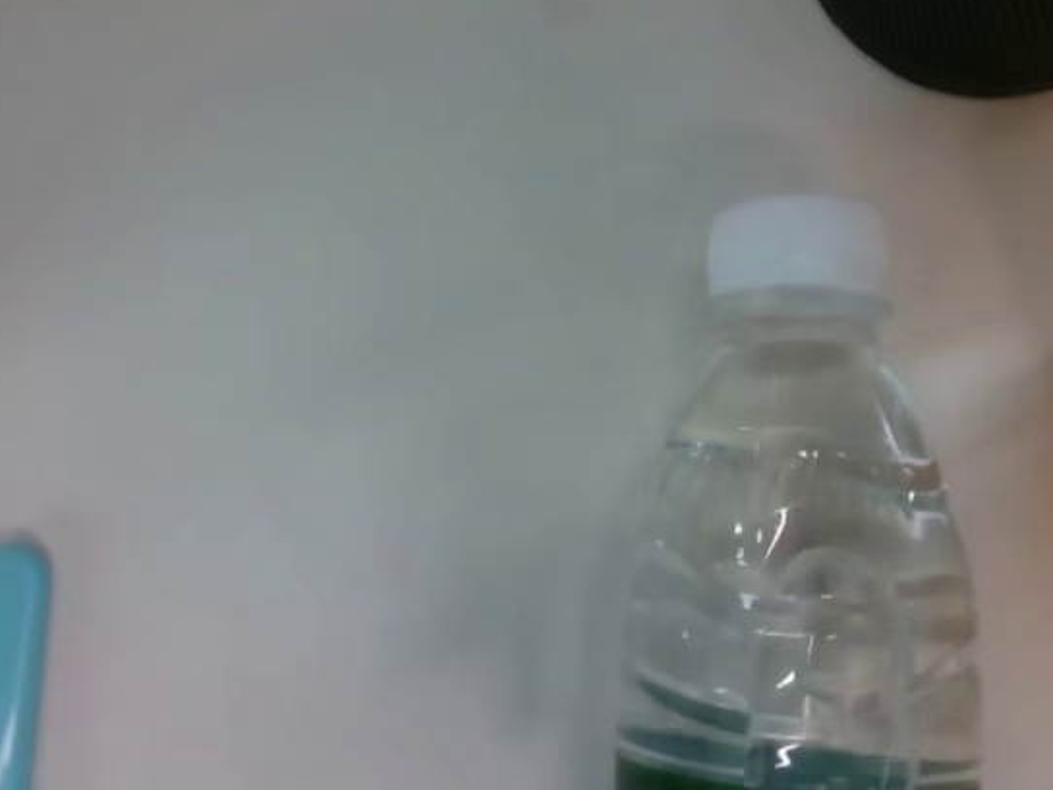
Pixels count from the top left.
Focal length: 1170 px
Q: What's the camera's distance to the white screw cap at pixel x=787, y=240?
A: roughly 23.9 centimetres
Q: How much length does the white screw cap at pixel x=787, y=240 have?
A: roughly 3.7 centimetres
